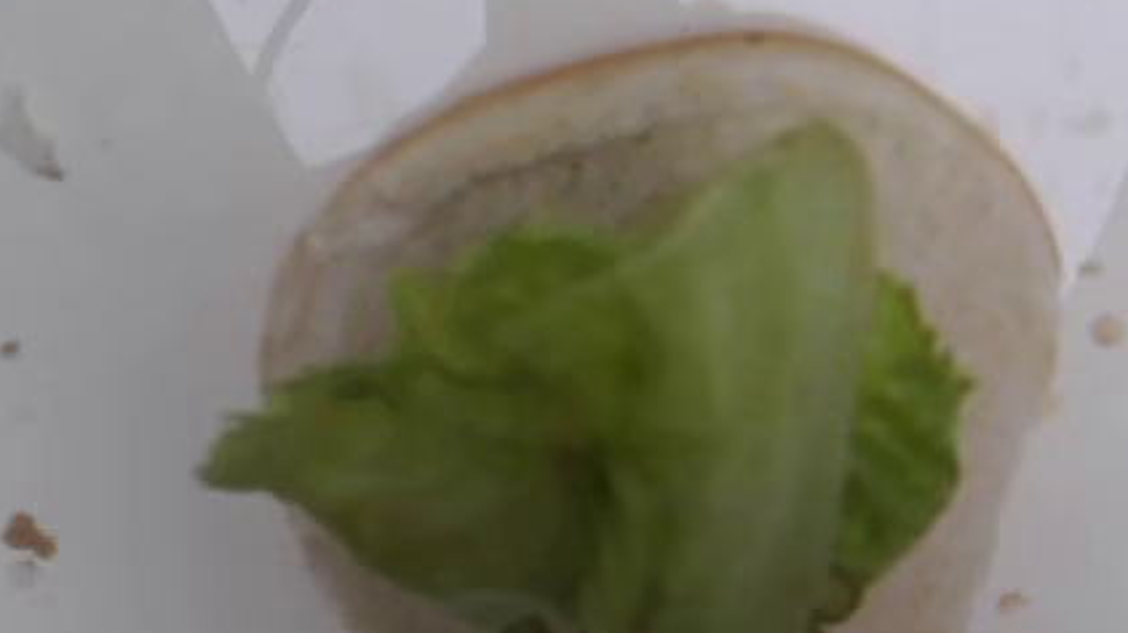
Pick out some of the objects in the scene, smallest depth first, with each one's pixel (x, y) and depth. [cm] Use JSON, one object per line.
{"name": "brown crumb", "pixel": [1107, 329], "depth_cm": 15.3}
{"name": "brown crumb", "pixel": [22, 532], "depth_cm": 15.4}

